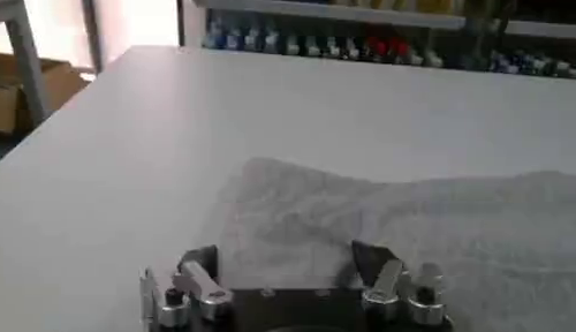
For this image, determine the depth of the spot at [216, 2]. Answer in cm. That's 121.5 cm.
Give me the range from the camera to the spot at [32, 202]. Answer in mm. 251 mm from the camera.
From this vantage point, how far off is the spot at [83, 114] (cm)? Depth: 35.9 cm.
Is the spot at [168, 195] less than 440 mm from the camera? Yes.
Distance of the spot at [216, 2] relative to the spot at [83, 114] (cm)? roughly 98.1 cm
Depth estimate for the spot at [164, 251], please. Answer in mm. Close to 228 mm.
